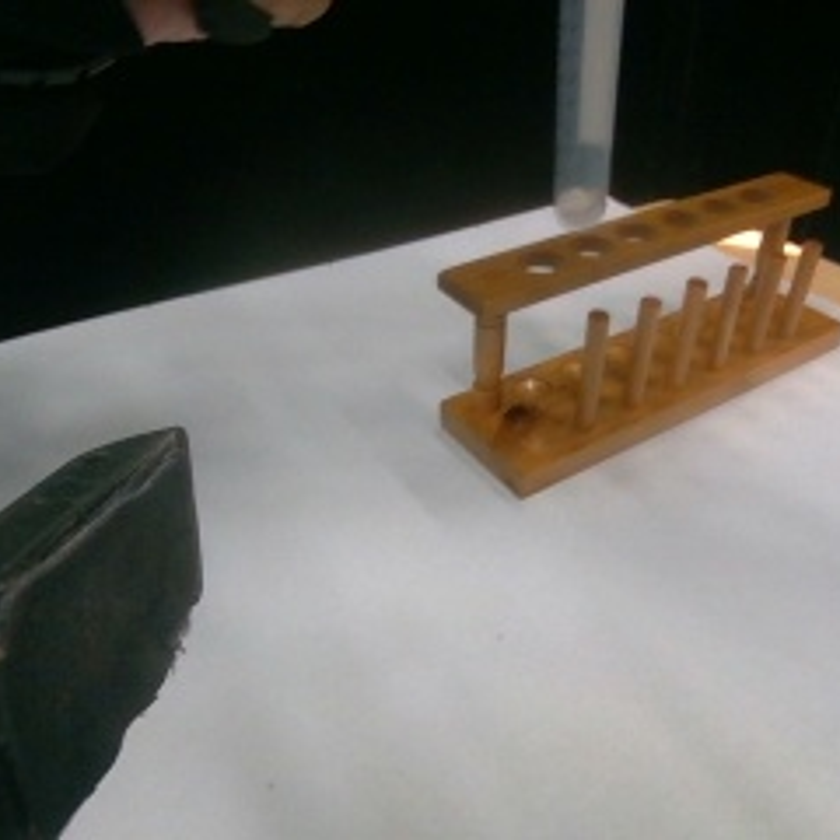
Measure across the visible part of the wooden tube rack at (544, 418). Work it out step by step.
True span ≈ 10.2 cm
Edges: (610, 223), (671, 424)
Span in the image = sqrt((671 - 610)^2 + (424 - 223)^2) = 210 px
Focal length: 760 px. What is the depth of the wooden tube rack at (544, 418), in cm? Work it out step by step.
Depth = focal length * true span / span in the image = 760 * 10.2 / 210 = 36.9 cm
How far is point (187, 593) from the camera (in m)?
0.09
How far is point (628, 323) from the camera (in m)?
0.46
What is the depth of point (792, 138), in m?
1.40
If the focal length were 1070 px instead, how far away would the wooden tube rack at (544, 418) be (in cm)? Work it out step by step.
Depth = focal length * true span / span in the image = 1070 * 10.2 / 210 = 52.0 cm
